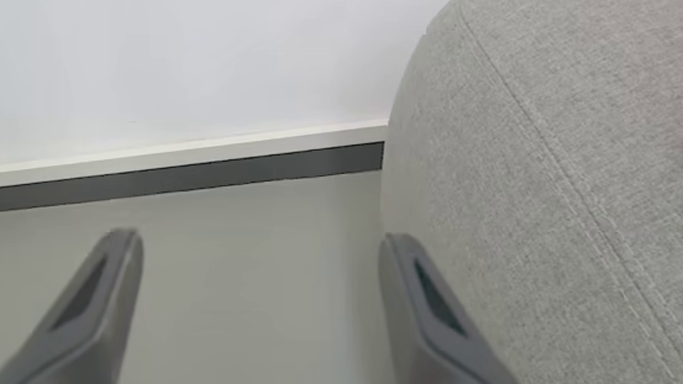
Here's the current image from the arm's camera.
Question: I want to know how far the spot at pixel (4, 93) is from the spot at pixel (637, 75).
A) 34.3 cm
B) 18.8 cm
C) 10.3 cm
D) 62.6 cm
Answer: D

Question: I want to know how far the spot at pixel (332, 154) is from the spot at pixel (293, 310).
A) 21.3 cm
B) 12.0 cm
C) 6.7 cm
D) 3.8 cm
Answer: A

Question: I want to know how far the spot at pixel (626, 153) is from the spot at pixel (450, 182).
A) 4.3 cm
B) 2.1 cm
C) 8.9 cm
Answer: C

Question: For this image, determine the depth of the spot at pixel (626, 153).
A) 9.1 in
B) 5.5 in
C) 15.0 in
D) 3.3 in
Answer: A

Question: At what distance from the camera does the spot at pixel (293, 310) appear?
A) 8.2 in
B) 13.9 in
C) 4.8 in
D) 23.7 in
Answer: D

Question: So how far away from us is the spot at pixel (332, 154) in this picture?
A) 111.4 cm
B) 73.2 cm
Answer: B

